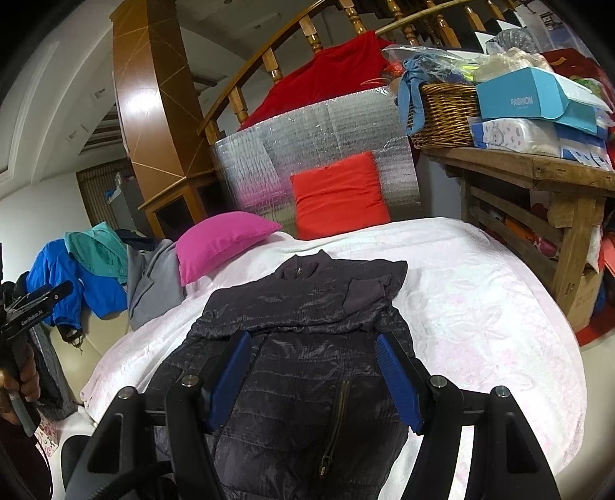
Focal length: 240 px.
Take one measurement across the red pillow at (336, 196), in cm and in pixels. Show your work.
True size ~ 39.3 cm
Opposite edges: (296, 207), (380, 186)
Size in pixels = sqrt((380 - 296)**2 + (207 - 186)**2) = 87 px
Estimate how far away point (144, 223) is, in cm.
353.2
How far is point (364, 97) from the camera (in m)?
0.849
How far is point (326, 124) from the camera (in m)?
0.968
